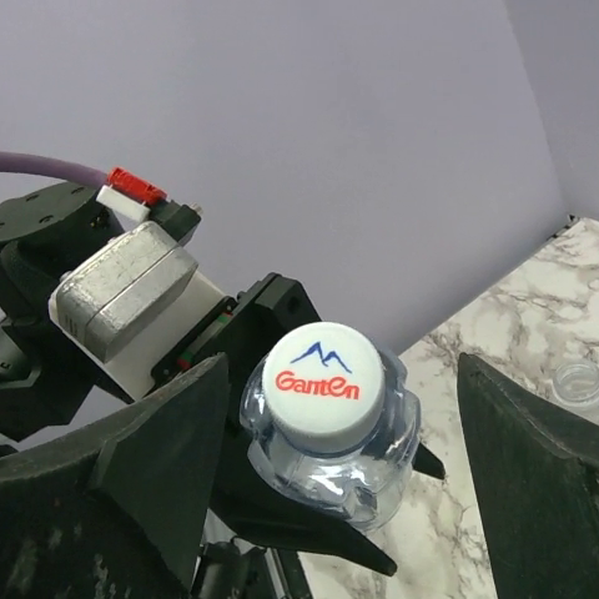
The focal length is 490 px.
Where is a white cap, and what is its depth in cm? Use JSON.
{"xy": [322, 373], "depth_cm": 12.0}
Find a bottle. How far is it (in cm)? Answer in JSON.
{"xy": [330, 414], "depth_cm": 11.6}
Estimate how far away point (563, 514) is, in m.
0.069
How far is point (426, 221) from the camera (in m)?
0.811
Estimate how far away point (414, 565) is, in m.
0.566
